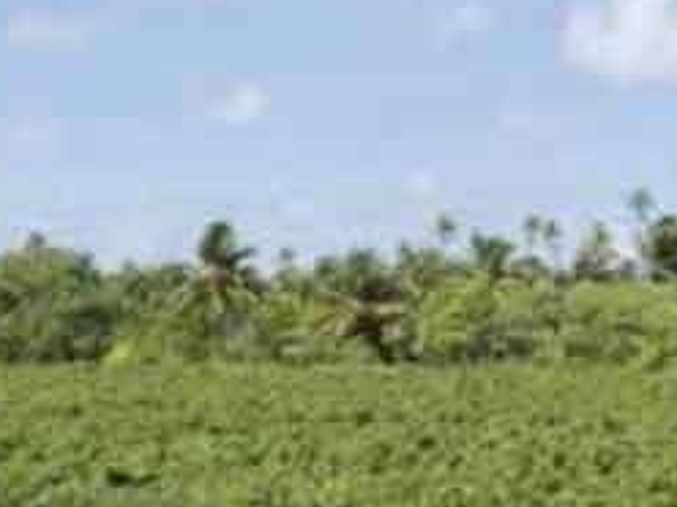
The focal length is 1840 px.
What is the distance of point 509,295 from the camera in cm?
7939

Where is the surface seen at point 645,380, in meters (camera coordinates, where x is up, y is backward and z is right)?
(-4.05, -58.14, 9.84)

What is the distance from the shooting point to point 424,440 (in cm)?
3818

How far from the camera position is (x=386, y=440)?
1491 inches

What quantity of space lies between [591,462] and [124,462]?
8694 millimetres

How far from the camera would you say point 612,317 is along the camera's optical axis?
252ft

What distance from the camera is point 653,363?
73232mm

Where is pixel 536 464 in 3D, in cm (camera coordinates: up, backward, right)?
(-364, -3139, 343)

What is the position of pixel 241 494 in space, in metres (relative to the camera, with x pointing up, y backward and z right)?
(-3.53, -26.89, -1.39)

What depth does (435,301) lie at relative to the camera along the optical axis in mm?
78343

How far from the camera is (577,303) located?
257ft

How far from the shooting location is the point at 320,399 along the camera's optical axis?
50689mm

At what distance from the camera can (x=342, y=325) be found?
79180mm
